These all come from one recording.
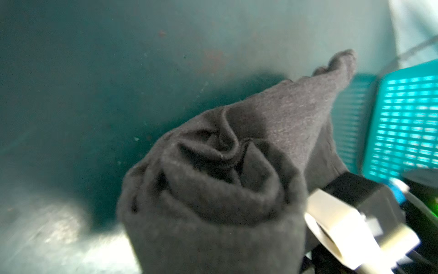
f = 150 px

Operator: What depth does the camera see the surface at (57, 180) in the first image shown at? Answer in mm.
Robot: about 72 millimeters
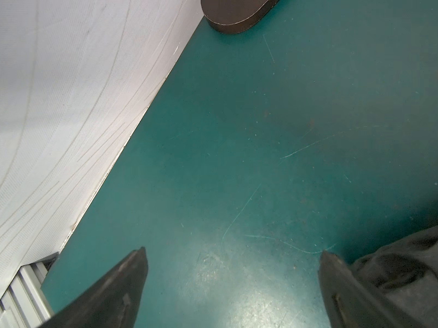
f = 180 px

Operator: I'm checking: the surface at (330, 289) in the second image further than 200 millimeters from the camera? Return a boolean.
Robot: false
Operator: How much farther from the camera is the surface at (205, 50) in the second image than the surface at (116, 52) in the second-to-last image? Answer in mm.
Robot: 248 millimeters
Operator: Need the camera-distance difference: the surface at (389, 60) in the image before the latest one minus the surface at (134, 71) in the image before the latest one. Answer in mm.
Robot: about 218 millimeters
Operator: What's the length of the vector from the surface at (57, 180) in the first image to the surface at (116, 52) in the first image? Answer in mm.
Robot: about 64 millimeters
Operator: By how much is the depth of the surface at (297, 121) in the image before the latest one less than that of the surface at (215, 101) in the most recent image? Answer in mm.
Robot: 208 millimeters
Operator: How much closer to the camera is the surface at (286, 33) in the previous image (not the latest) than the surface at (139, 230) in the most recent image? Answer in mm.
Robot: 166 millimeters
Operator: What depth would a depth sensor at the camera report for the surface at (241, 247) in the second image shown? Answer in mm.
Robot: about 240 millimeters
